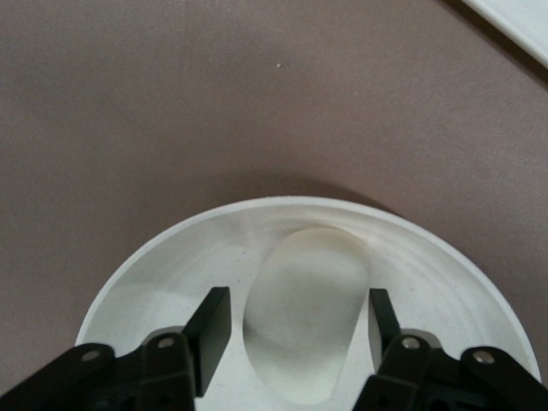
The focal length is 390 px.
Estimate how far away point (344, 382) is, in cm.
17.6
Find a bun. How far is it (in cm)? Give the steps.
Pixel: (304, 315)
Endpoints: (273, 392), (330, 227)
Size in pixels = √((330 - 273)² + (392 - 227)²) = 175 px
Real size ≈ 6.2 cm
Depth = focal length × real size / size in pixels = 390 × 6.2 / 175 = 13.8 cm
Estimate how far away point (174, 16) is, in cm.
15.4
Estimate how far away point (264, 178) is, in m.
0.163
